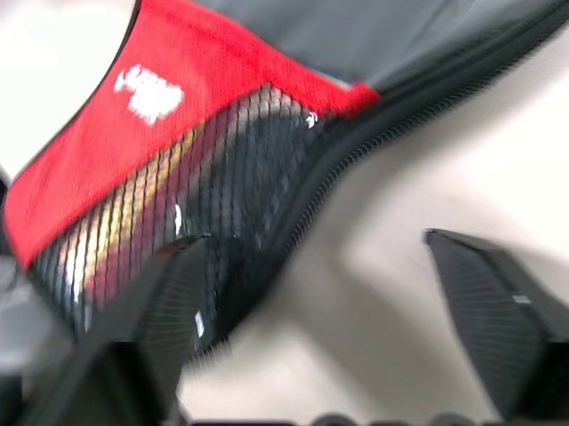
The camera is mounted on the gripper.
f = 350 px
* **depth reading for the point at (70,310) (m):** 0.12
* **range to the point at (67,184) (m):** 0.14
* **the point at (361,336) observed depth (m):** 0.12
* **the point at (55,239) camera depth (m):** 0.13
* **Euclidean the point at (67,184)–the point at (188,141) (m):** 0.05
